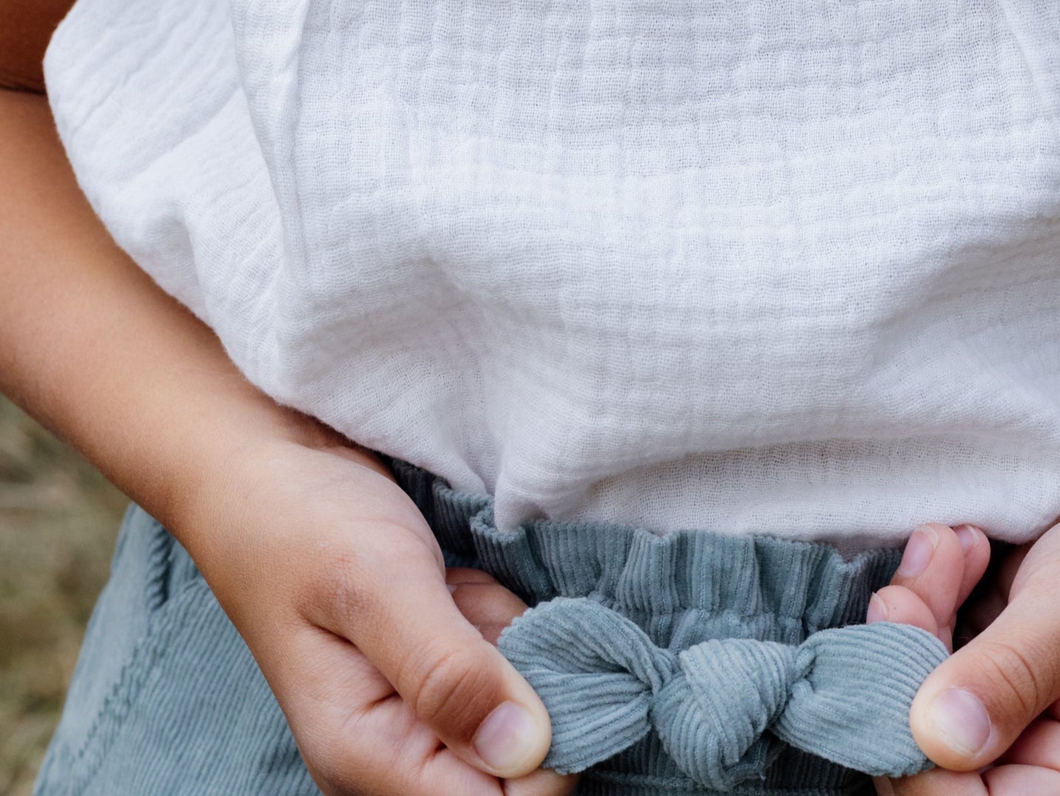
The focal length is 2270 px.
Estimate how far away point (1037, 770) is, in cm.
42.8
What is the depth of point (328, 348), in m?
0.432
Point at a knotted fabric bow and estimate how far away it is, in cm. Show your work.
Position in the image: (722, 692)
Edge pixels: (511, 661), (907, 705)
Size in the image = sqrt((907 - 511)**2 + (705 - 661)**2) = 398 px
True size ~ 7.3 cm
Distance from the camera = focal length * true size / size in the image = 2270 * 7.3 / 398 = 41.6 cm
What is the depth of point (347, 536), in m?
0.433
